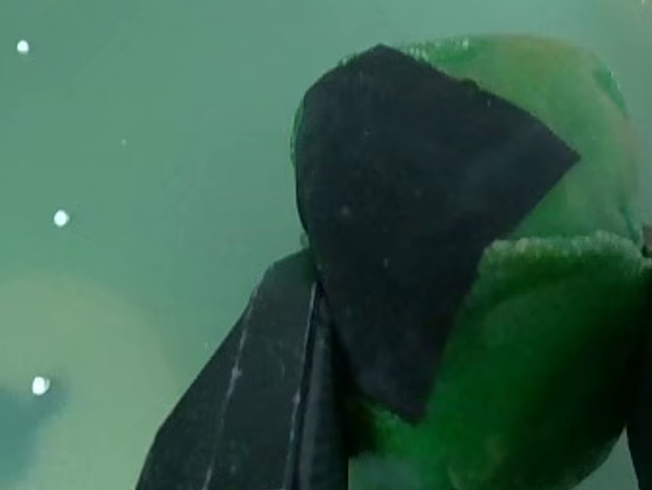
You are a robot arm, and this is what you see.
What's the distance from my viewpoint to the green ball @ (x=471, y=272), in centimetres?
roughly 6.6 centimetres
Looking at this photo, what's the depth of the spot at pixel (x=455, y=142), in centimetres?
roughly 7.2 centimetres
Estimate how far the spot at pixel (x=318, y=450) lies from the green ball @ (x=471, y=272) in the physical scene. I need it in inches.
roughly 0.8 inches
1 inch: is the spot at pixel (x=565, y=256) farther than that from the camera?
yes
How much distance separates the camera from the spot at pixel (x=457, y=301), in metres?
roughly 0.066 metres
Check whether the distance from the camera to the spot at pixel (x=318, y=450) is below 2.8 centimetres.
no
